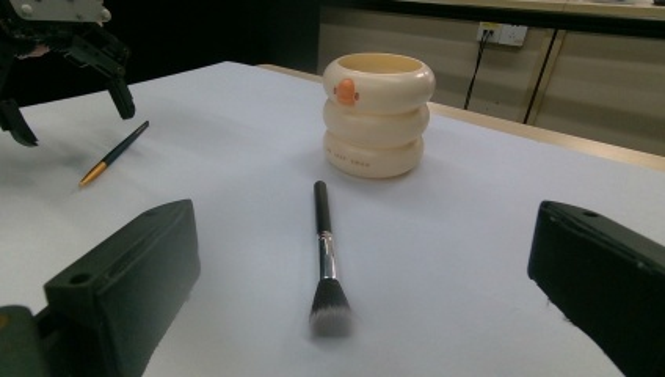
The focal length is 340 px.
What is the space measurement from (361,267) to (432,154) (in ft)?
0.62

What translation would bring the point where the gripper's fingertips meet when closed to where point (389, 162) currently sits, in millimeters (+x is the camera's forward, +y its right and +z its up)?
(202, 45, 29)

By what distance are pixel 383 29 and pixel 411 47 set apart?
0.16 meters

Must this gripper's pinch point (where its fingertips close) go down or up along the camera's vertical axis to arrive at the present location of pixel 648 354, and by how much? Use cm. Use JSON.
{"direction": "down", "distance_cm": 2.4}

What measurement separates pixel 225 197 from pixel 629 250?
0.28m

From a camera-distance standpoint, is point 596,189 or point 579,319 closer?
point 579,319

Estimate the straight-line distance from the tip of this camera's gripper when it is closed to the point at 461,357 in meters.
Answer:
0.12

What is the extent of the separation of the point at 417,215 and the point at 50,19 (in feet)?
1.16

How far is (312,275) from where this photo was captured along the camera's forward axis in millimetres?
226

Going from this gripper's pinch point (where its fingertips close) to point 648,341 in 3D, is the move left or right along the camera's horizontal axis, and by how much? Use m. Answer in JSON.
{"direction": "right", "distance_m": 0.048}

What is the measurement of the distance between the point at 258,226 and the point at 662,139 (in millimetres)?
1512

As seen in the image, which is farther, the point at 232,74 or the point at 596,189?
the point at 232,74

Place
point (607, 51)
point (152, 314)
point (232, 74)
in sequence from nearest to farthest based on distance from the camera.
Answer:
point (152, 314) < point (232, 74) < point (607, 51)

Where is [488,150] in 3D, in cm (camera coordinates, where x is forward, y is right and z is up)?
(38.5, 17.8, 4.2)

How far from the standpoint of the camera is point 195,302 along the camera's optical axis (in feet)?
0.68

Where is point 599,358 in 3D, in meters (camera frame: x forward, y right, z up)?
(0.180, 0.142, -0.091)

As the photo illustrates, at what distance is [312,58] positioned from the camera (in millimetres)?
1477

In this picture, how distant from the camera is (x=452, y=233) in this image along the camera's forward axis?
26.4 cm

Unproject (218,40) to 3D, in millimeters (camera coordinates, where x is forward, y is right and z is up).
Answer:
(1108, -369, 480)

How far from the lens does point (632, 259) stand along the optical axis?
0.06 metres

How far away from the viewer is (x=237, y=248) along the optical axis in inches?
9.73

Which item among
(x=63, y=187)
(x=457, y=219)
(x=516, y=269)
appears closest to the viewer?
(x=516, y=269)

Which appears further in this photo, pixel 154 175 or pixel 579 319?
pixel 154 175

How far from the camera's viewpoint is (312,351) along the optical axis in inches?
7.19

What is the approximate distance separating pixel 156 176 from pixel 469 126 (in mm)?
373

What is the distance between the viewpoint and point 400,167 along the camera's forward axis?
1.051ft

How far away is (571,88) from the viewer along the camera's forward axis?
1.26 m
